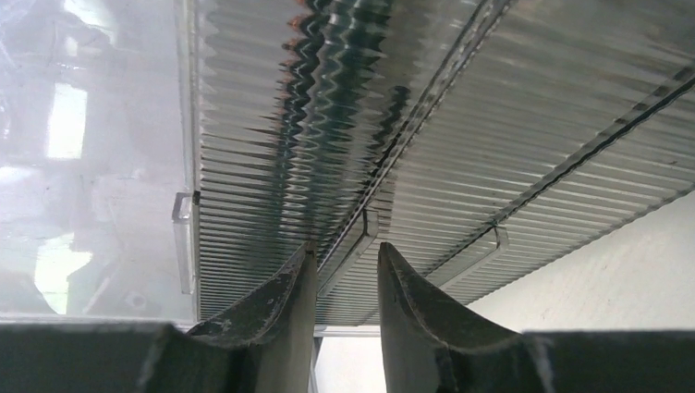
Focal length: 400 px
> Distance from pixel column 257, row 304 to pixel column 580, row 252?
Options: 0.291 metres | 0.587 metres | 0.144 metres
0.144 metres
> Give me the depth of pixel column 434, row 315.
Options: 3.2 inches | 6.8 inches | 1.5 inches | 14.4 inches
3.2 inches
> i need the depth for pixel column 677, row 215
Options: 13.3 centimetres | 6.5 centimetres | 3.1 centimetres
13.3 centimetres
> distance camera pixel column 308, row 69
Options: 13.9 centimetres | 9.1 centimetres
9.1 centimetres
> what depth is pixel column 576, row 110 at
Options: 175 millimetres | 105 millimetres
105 millimetres
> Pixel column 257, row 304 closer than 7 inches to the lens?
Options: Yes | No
Yes
